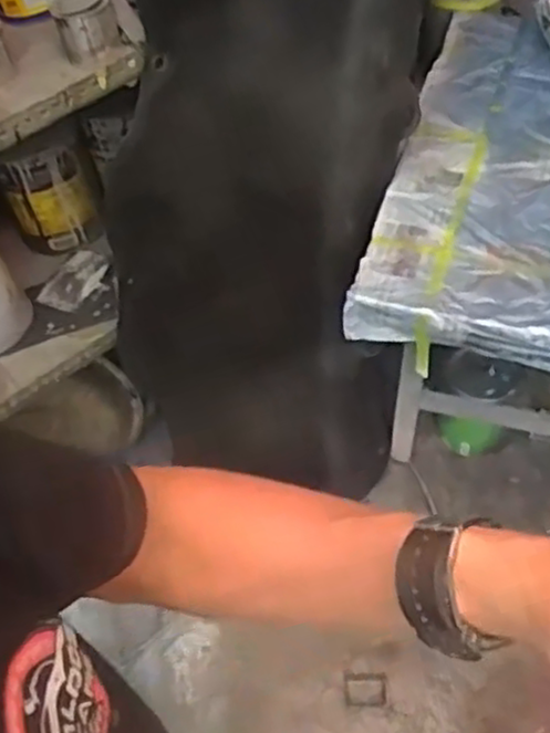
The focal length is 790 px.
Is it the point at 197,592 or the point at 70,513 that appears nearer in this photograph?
the point at 70,513

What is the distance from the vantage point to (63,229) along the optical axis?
55.78 inches

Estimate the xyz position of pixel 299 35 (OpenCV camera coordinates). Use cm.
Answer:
(3.3, -45.0, 106.6)

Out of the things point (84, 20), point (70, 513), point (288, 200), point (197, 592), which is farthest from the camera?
point (288, 200)

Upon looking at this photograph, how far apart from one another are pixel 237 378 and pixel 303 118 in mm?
513

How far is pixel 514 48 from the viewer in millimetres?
1624

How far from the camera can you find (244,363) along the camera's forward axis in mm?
1454

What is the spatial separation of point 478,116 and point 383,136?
0.869ft

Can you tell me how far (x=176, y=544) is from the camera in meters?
0.410

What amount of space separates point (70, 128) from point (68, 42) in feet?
0.739

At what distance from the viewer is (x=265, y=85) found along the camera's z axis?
3.588 ft

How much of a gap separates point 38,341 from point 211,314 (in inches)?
11.61

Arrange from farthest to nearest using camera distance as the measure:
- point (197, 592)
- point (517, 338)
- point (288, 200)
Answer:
point (288, 200), point (517, 338), point (197, 592)

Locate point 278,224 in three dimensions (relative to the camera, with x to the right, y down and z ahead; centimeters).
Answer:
(0.6, -23.2, 128.5)

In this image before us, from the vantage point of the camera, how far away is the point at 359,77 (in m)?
1.195

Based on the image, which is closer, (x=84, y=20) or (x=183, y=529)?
(x=183, y=529)

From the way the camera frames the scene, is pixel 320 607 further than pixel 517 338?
No

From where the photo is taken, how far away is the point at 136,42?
1065 millimetres

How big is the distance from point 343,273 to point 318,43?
0.398 metres

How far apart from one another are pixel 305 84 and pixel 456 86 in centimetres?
54.3

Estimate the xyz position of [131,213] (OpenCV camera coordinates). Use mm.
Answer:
(-227, -242, 1250)

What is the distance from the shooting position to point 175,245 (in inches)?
51.18

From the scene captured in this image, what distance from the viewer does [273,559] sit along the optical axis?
15.04 inches
